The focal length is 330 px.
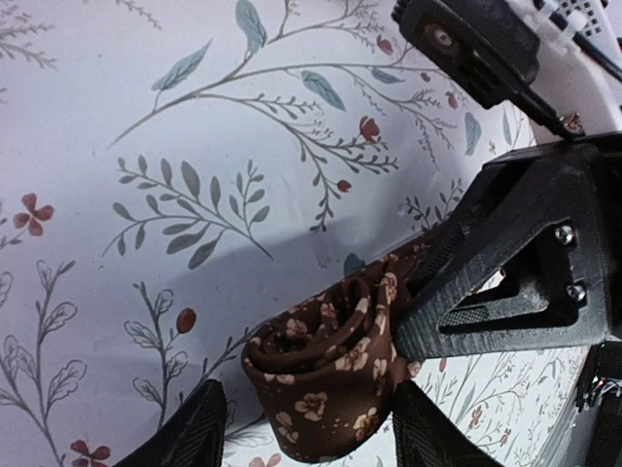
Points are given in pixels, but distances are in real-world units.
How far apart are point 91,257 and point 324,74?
0.109 meters

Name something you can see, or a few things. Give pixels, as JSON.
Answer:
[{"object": "rolled tie", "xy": [326, 365]}]

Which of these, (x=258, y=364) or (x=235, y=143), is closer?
(x=258, y=364)

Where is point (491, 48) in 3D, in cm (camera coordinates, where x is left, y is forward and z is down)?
(-5.8, 8.3, -5.7)

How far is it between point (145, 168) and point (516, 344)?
5.18 inches

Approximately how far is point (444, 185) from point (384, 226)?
52mm

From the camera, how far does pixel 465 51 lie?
0.309 feet

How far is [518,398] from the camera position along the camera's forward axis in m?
0.209

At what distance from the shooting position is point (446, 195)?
16.2cm

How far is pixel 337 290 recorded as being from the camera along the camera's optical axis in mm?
107

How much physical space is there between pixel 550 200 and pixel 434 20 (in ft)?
0.227

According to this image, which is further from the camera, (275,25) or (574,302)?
(275,25)

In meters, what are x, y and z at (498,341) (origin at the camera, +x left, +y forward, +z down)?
(-0.063, 0.093, 0.037)

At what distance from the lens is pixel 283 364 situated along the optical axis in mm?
80

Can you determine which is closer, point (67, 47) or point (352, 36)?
point (67, 47)

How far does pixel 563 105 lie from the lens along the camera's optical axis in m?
0.094

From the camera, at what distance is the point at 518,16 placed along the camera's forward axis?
79 millimetres

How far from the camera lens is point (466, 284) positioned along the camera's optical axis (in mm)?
92
